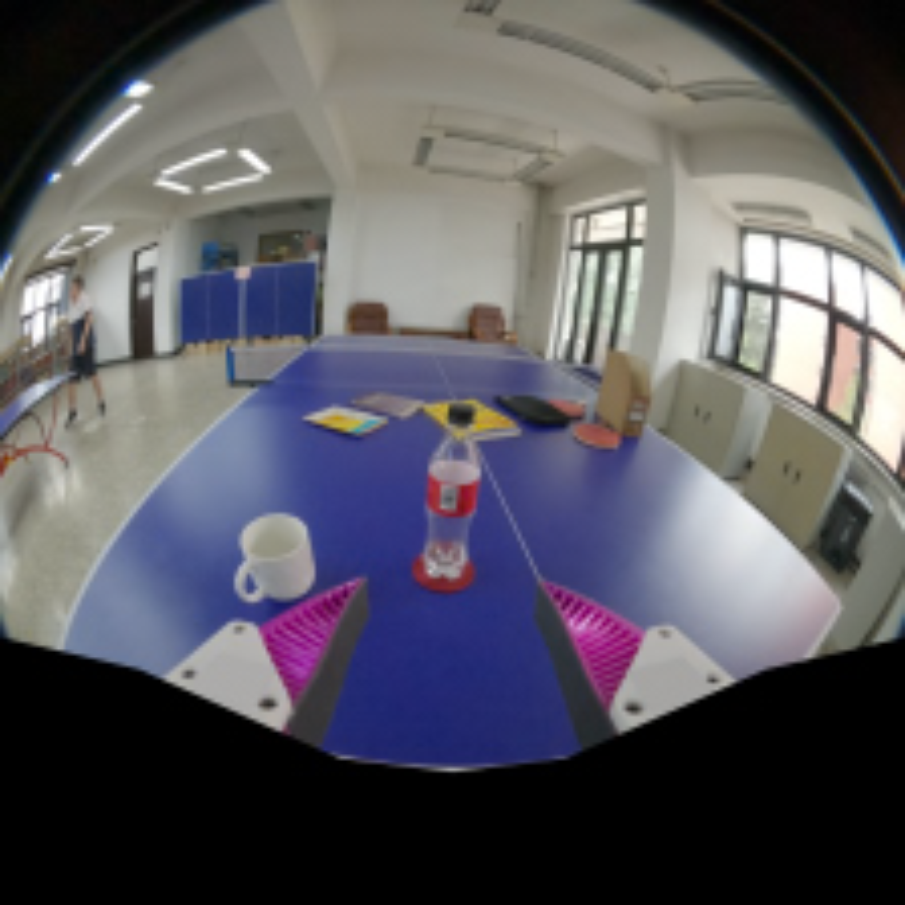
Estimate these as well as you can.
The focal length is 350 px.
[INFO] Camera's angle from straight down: 64 degrees
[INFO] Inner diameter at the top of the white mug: 8.4cm
